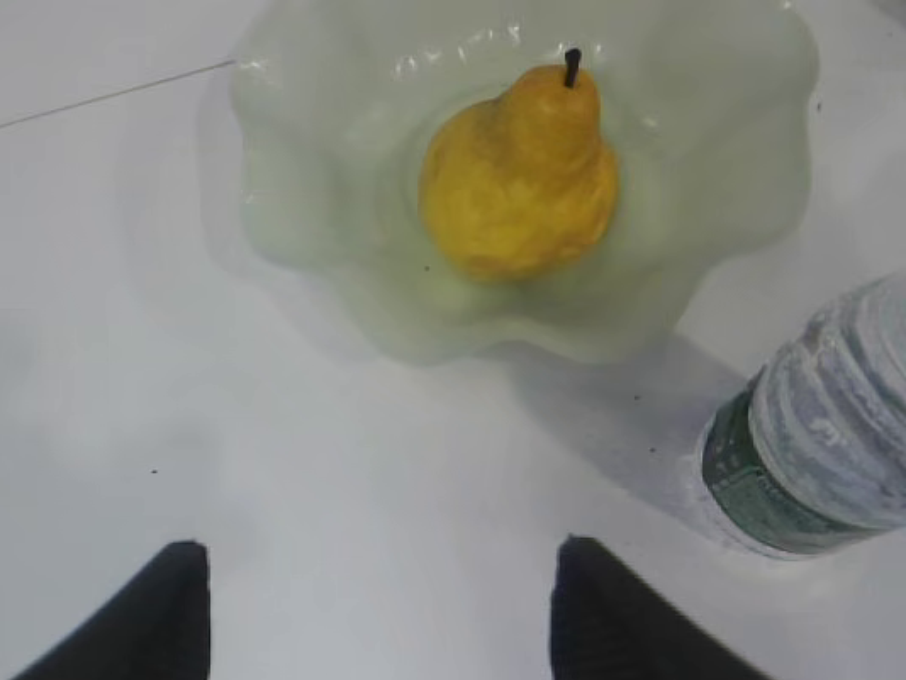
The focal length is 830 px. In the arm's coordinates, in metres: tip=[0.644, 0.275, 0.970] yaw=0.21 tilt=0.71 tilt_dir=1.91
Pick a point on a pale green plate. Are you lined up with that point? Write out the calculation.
Pale green plate: at (346, 85)
Where the gripper would land if it went straight down: (431, 644)
Offset right in the image ≈ -0.031 m
Offset up in the image ≈ 0.232 m
Image right, in the arm's axes = (cos(yaw), sin(yaw)) = (cos(0.21), sin(0.21)) = (0.978, 0.208)
Image up, in the arm's axes = (-sin(yaw), cos(yaw)) = (-0.208, 0.978)
Move = offset right · image right + offset up · image up = -0.031 · (0.978, 0.208) + 0.232 · (-0.208, 0.978) = (-0.079, 0.220) m
Goal = tip + move = (0.644, 0.275) + (-0.079, 0.220) = (0.565, 0.495) m
Length of the move = √((-0.079)² + 0.220²) = 0.234 m
Lined up (within 0.02 m)? 0.234 ≥ 0.02, so no
